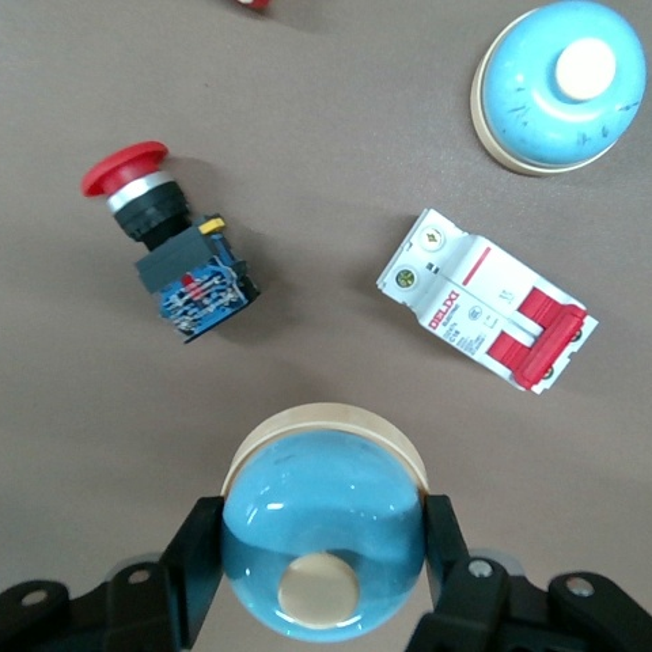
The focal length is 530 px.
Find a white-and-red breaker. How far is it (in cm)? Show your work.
Pixel: (473, 295)
Opposite edges: (457, 347), (515, 260)
Size in pixels = √((515 − 457)² + (347 − 260)²) = 105 px
Real size ≈ 3.4 cm
Distance from the camera = focal length × real size ÷ size in pixels = 530 × 3.4 ÷ 105 = 17.2 cm
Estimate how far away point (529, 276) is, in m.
0.171
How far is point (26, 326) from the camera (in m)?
0.247
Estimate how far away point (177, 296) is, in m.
0.213
